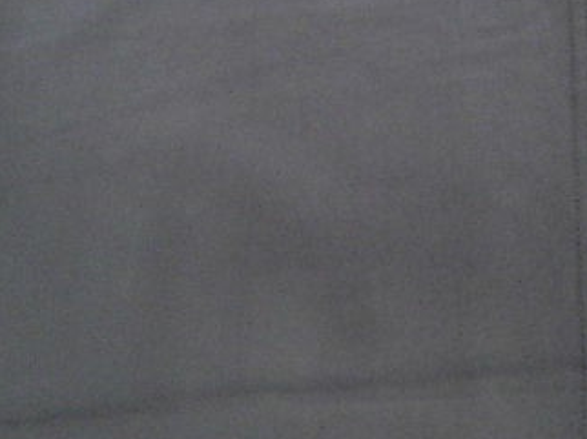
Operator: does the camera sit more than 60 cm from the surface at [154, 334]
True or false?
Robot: False.
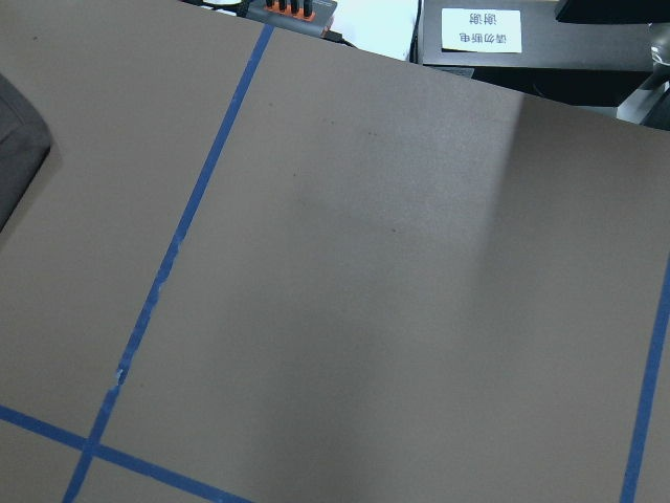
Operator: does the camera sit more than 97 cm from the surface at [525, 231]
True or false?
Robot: False.
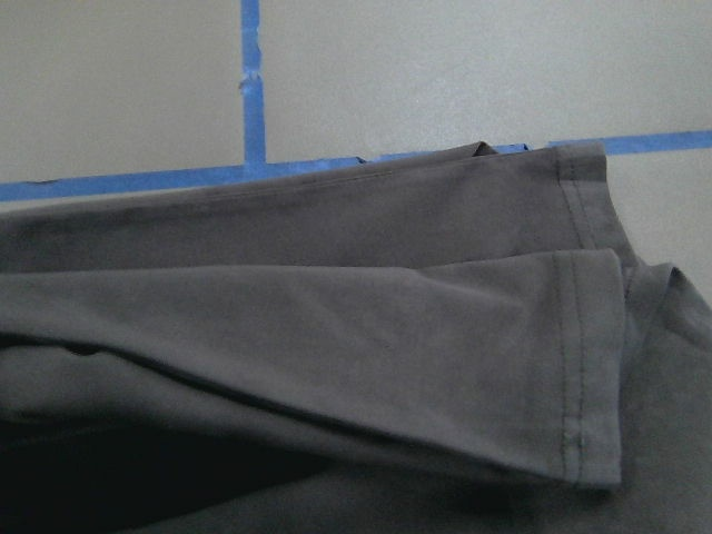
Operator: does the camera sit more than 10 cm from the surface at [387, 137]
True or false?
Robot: True.
